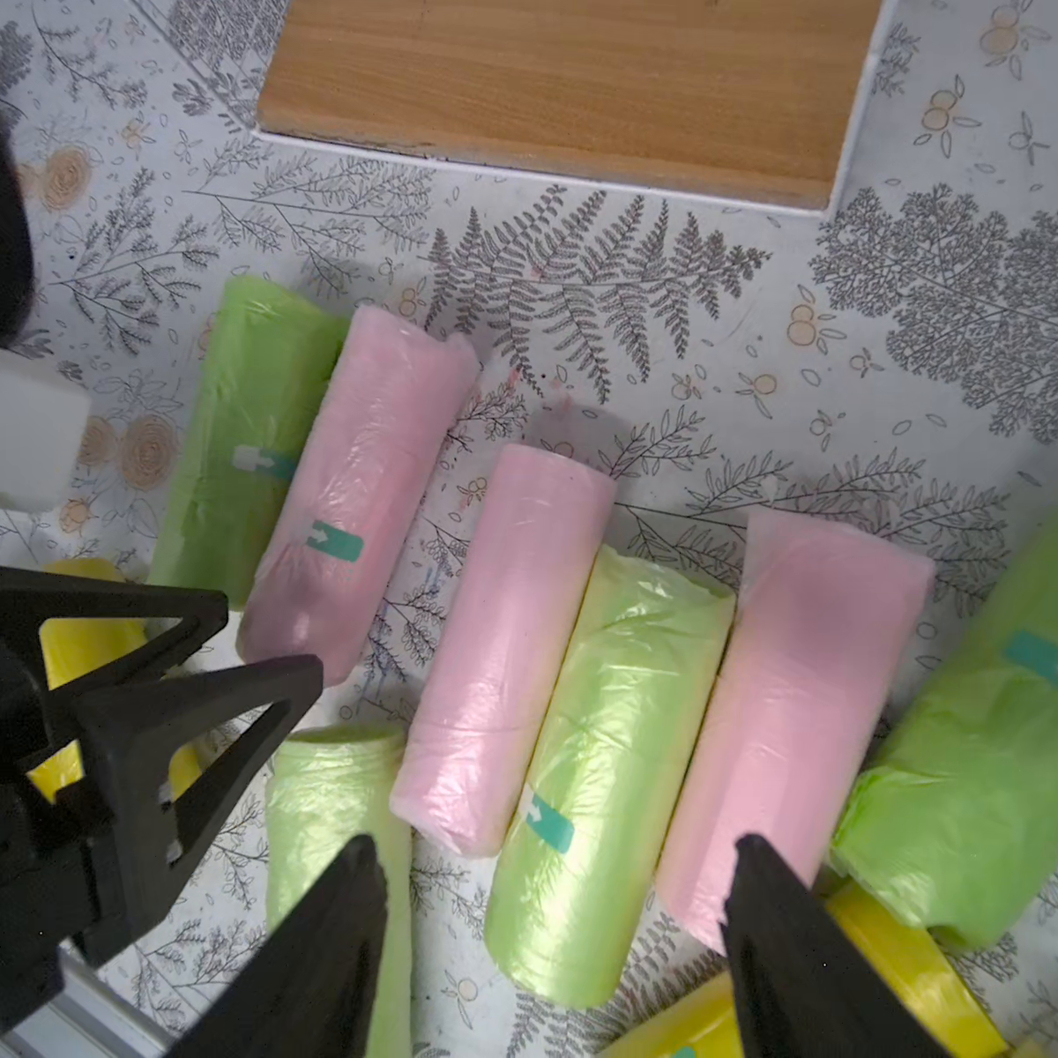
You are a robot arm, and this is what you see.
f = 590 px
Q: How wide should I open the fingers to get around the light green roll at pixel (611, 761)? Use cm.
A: Approx. 5.2 centimetres
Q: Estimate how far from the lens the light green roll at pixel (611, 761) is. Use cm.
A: Approx. 19.9 centimetres
